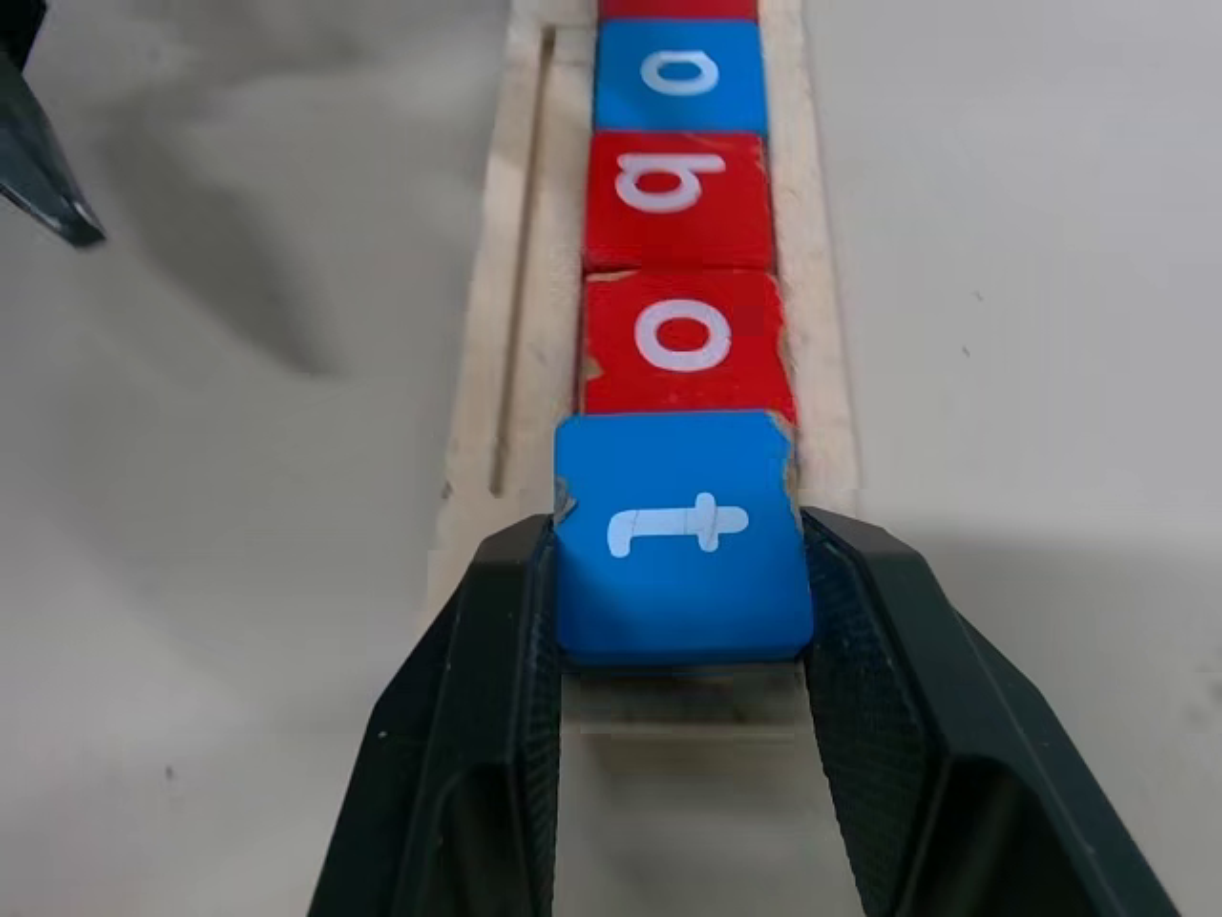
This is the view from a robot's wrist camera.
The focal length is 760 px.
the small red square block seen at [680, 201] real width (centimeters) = 3.1
